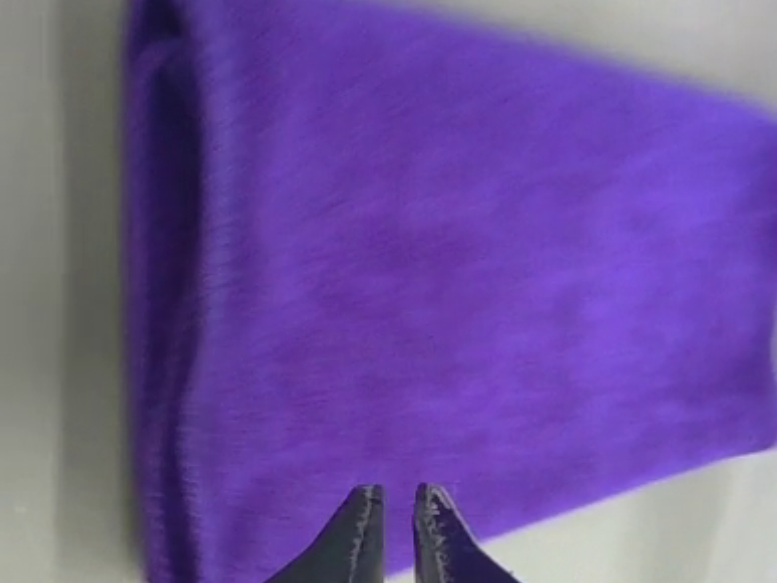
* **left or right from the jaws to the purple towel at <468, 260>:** right
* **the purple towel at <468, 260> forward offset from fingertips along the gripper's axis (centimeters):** 7.8
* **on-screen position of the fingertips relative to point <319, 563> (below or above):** above
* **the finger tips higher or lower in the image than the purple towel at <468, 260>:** lower
